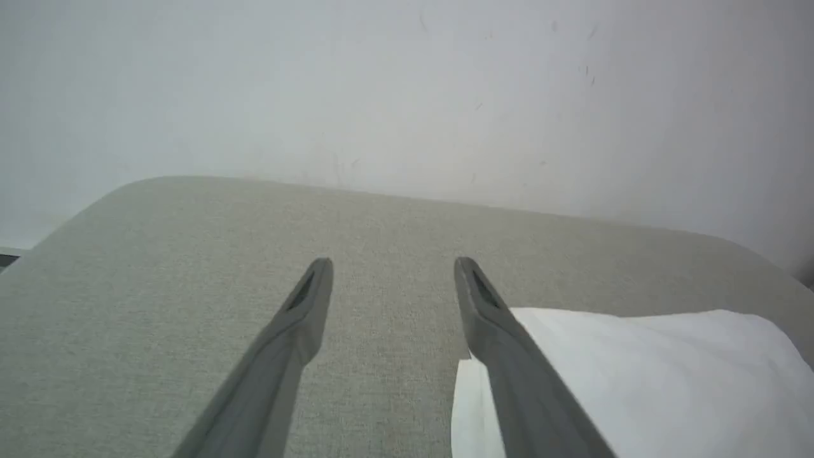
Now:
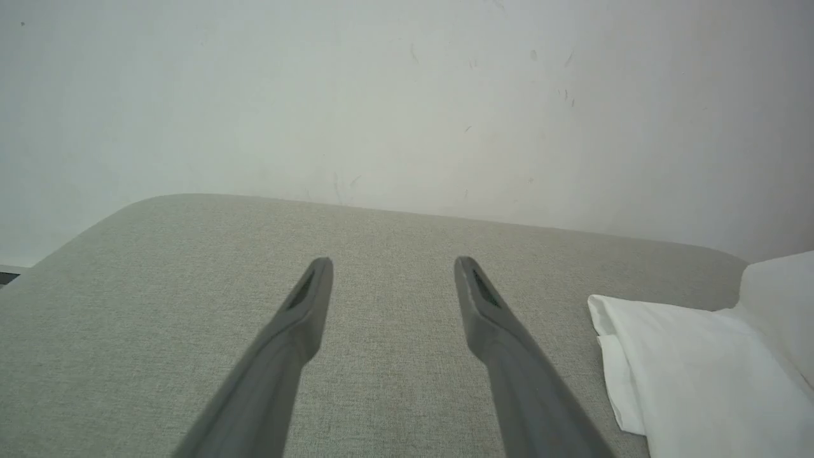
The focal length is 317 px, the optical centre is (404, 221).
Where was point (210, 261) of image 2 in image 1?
[204, 260]
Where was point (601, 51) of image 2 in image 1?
[628, 25]
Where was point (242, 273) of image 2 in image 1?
[239, 274]
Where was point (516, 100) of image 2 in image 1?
[531, 78]
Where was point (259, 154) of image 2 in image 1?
[253, 132]
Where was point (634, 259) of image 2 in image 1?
[648, 254]
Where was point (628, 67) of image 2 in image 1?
[655, 43]
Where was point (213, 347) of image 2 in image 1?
[211, 363]
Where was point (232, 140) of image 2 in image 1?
[224, 117]
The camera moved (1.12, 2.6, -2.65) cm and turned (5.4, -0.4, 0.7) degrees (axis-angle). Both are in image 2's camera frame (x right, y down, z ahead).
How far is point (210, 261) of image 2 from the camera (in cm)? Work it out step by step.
Match in image 1: (204, 260)
Lens distortion: small
Corrected for the turn = (204, 260) rotated by (-5.4, 0.4, -0.7) degrees = (204, 293)
Shift in y = 293 − 261 = 32 px
Pixels from centre = 293 − 221 = 72 px
Depth = (focal length × move down − pixels from centre × move ahead) / shift = (317 × 2.6 − 72 × (-2.65)) / 32 = (824.2 − (-190.8)) / 32 = 1015 / 32 = 31.7 cm
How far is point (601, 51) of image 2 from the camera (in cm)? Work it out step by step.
Match in image 1: (628, 25)
Lens distortion: too large to triangulate
Estimated depth ≈ 51.1 cm
